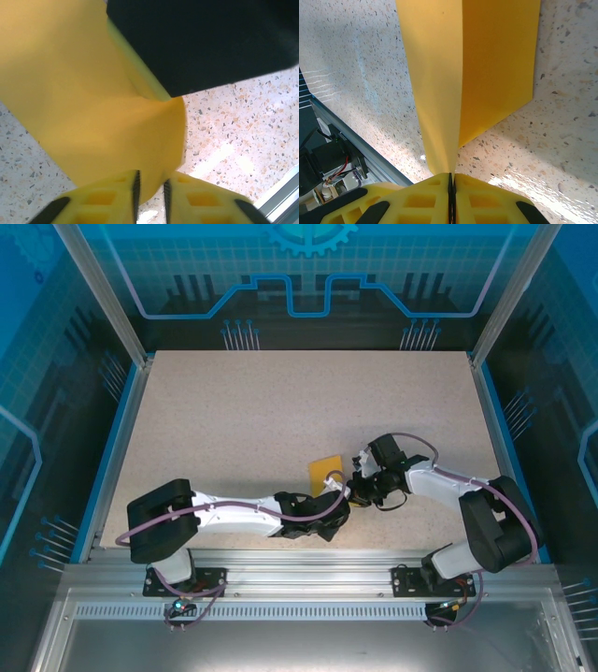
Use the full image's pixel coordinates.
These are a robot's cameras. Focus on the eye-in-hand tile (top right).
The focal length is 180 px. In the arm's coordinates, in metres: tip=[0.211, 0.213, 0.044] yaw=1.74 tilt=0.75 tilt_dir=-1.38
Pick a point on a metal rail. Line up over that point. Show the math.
Metal rail: at (364, 147)
Going straight down, the gripper lands at: (492, 146)
Error right in the picture ≈ -0.265 m
Error up in the picture ≈ -0.139 m
Picture right, in the arm's axes = (cos(yaw), sin(yaw)) = (cos(1.74), sin(1.74)) = (-0.168, 0.986)
Picture up, in the arm's axes = (-sin(yaw), cos(yaw)) = (-0.986, -0.168)
Move = error right · picture right + error up · picture up = -0.265 · (-0.168, 0.986) + (-0.139) · (-0.986, -0.168) = (0.182, -0.238) m
Target = tip + move = (0.211, 0.213) + (0.182, -0.238) = (0.393, -0.025) m
Distance to move = √(0.182² + (-0.238)²) = 0.300 m
Lined up to begin with (within 0.02 m)? 0.300 ≥ 0.02, so no
